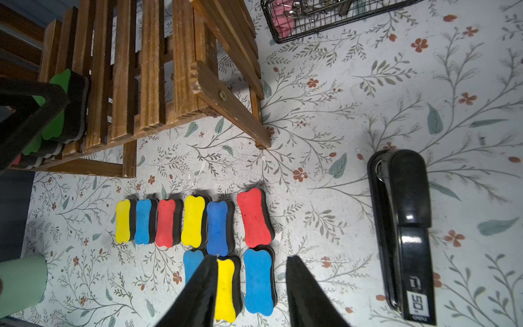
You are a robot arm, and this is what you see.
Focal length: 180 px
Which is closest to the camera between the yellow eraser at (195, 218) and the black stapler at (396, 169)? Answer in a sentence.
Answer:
The yellow eraser at (195, 218) and the black stapler at (396, 169) differ in depth, and the closer of them is the black stapler.
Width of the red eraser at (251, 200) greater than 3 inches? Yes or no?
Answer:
no
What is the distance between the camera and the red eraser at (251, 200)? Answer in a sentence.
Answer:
Looking through the camera, the red eraser at (251, 200) is about 10.1 inches away.
